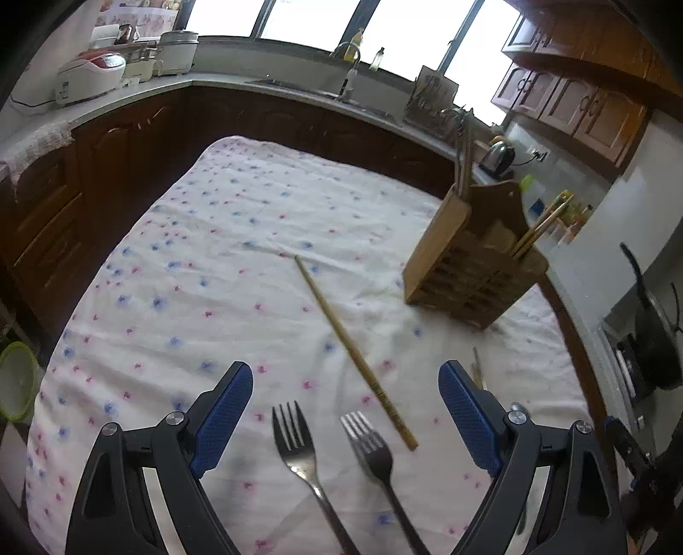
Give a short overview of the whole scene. A table covered with a white cloth speckled in pink and blue stands in a kitchen, with forks, a wooden stick and a wooden holder on it. Behind it, dark wooden cabinets and a pale countertop with appliances and a sink run below bright windows. Two black gripper fingers with blue pads reach in from the bottom of the view.
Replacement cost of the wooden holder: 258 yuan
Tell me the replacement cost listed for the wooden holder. 258 yuan
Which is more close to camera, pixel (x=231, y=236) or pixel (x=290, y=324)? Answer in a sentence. Between pixel (x=231, y=236) and pixel (x=290, y=324), the one closer to the camera is pixel (x=290, y=324).
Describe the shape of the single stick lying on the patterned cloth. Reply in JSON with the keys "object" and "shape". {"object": "stick", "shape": "long, thin and straight"}
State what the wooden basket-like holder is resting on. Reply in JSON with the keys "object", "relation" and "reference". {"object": "wooden basket-like holder", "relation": "on", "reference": "cloth-covered table"}
